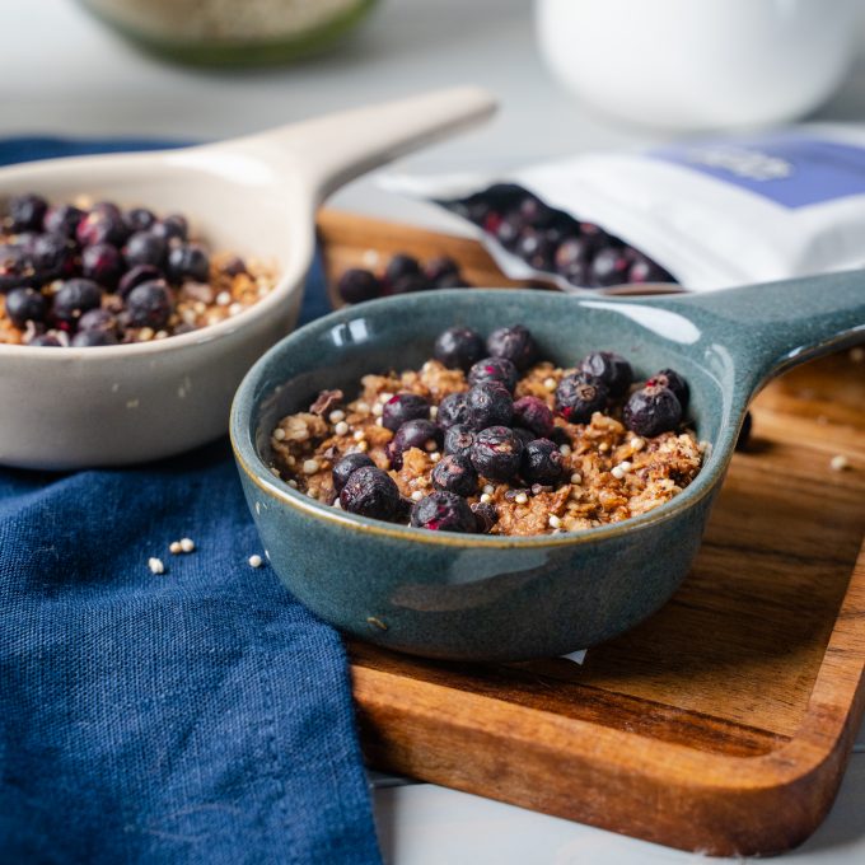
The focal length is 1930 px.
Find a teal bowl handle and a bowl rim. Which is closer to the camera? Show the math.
Teal bowl handle: pixel (782, 318), depth ~ 51.1 cm
Bowl rim: pixel (412, 533), depth ~ 43.6 cm
Compare the depths: 43.6 < 51.1
Closer to the camera: bowl rim
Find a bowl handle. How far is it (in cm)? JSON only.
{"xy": [369, 135], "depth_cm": 61.8}
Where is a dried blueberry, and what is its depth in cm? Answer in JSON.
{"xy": [443, 513], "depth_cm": 45.1}
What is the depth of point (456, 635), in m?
0.450
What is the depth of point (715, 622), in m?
0.486
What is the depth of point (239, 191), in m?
0.599
